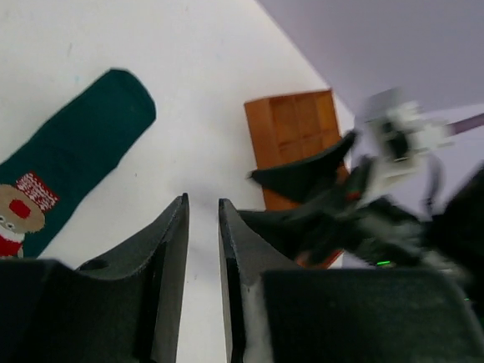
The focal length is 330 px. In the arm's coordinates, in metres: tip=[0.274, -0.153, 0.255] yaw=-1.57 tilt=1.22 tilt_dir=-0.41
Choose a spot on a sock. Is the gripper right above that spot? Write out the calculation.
Sock: at (13, 212)
Spot straight below the gripper: (26, 207)
Offset right in the image ≈ -0.011 m
Offset up in the image ≈ -0.005 m
Image right, in the arm's axes = (cos(yaw), sin(yaw)) = (cos(-1.57), sin(-1.57)) = (0.001, -1.000)
Image up, in the arm's axes = (-sin(yaw), cos(yaw)) = (1.000, 0.001)
Move = offset right × image right + offset up × image up = -0.011 × (0.001, -1.000) + (-0.005) × (1.000, 0.001) = (-0.005, 0.011) m
Target = tip + move = (0.274, -0.153) + (-0.005, 0.011) = (0.269, -0.142) m
Length of the move = √((-0.005)² + 0.011²) = 0.012 m
Lined up (within 0.02 m)? 0.012 < 0.02, so yes
